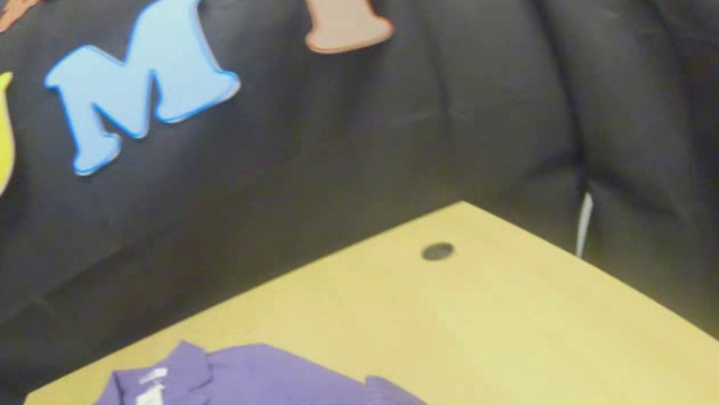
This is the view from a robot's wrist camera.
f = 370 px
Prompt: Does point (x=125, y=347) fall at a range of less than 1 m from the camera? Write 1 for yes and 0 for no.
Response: 1

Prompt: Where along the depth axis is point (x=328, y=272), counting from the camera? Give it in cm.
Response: Approximately 59.7 cm

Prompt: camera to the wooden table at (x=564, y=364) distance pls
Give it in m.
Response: Approximately 0.276 m

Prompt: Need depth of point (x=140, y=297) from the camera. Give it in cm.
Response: Approximately 58.6 cm

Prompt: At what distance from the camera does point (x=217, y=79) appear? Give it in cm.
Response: Approximately 54.3 cm

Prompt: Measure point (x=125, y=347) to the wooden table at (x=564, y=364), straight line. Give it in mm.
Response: Approximately 721 mm

